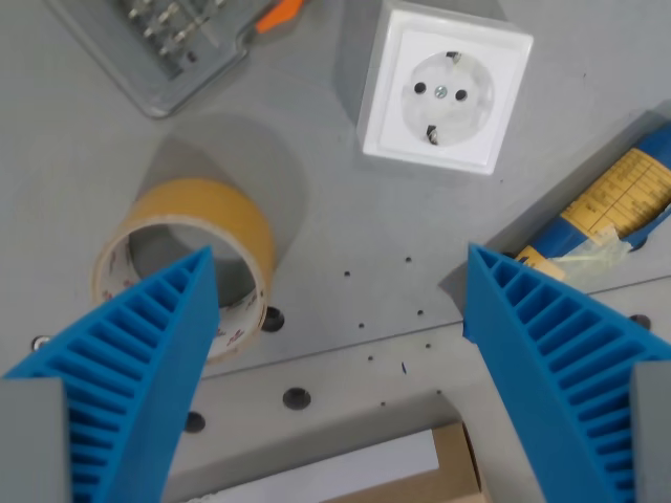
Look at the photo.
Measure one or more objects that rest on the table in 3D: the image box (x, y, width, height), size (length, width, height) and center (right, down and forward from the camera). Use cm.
- tan tape roll: [92, 179, 183, 185]; [8.4, 7.4, 5.4]; [-7.2, 0.4, 33.2] cm

